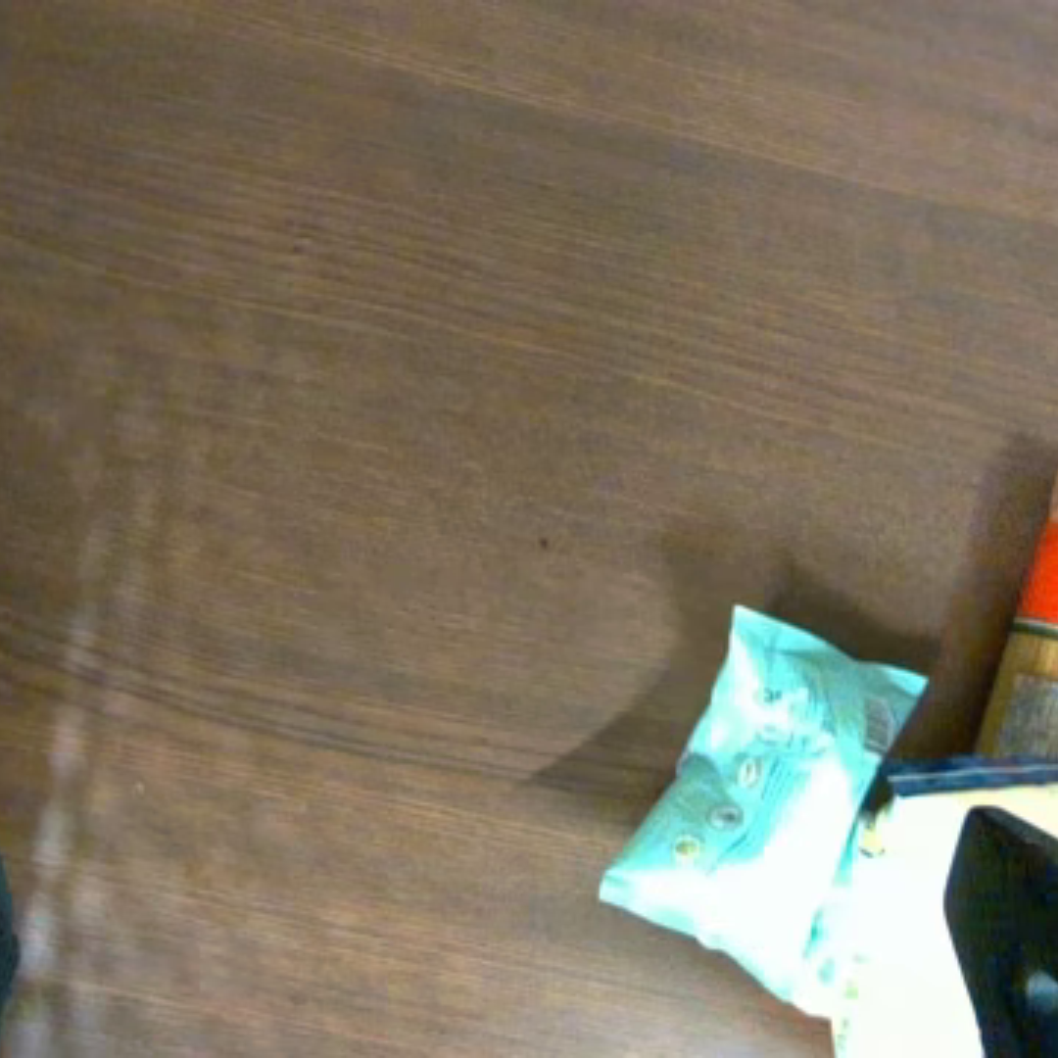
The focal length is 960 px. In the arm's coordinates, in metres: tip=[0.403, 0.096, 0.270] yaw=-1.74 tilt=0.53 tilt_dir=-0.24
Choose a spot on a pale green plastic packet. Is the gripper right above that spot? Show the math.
Pale green plastic packet: pixel (733, 862)
Spot straight below the gripper: (454, 669)
Gap right in the image: about 0.097 m
Gap up in the image: about -0.064 m
Image right, in the arm's axes = (cos(yaw), sin(yaw)) = (cos(-1.74), sin(-1.74)) = (-0.168, -0.986)
Image up, in the arm's axes = (-sin(yaw), cos(yaw)) = (0.986, -0.168)
Move = gap right * image right + gap up * image up = 0.097 * (-0.168, -0.986) + (-0.064) * (0.986, -0.168) = (-0.079, -0.085) m
Goal = tip + move = (0.403, 0.096) + (-0.079, -0.085) = (0.324, 0.011) m
Distance to move = sqrt((-0.079)^2 + (-0.085)^2) = 0.116 m
Lined up (within 0.02 m)? 0.116 >= 0.02, so no
